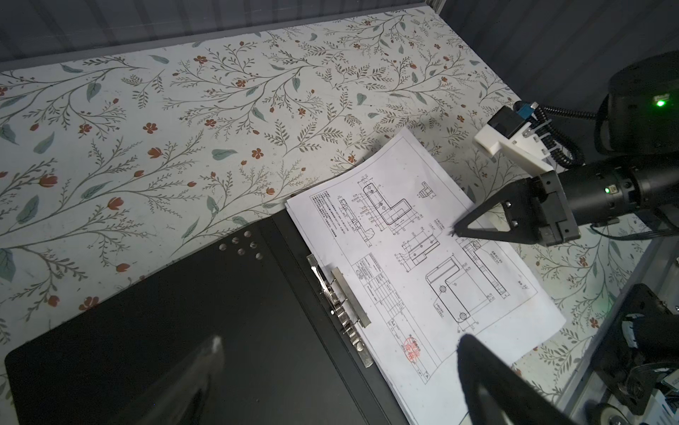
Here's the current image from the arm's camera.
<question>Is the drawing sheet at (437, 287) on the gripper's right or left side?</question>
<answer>Right</answer>
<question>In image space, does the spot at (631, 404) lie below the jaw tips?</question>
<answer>Yes</answer>
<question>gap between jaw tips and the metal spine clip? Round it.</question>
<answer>Around 8 in</answer>
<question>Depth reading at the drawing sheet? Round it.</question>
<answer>Around 12 in</answer>
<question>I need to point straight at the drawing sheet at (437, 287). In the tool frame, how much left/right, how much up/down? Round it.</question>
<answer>5 in right; 5 in down</answer>
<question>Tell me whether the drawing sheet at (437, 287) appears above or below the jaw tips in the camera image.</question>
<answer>Above</answer>
